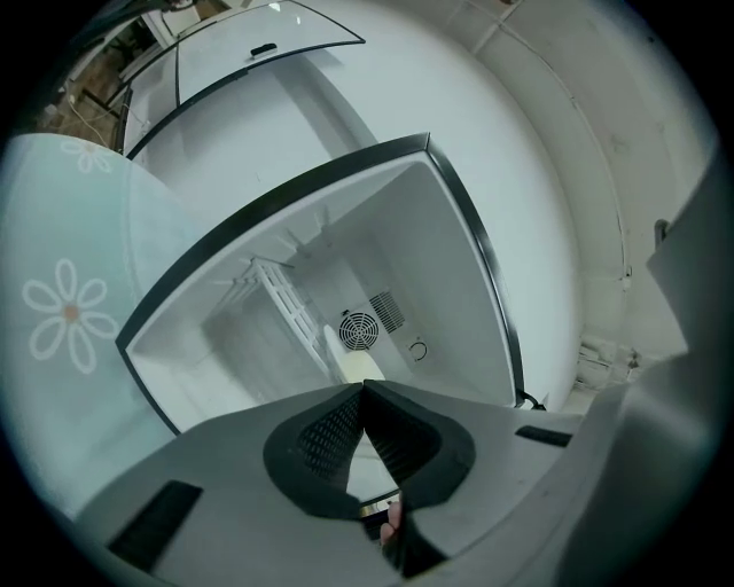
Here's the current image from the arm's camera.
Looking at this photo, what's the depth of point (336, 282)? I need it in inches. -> Around 12.9 in.
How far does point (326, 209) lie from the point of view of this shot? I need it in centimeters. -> Approximately 14.6 cm.
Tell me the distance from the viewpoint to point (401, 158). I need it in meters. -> Looks like 0.131 m.
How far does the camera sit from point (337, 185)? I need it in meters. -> About 0.125 m from the camera.
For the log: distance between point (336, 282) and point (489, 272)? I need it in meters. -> Just about 0.251 m.
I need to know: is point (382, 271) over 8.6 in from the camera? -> yes
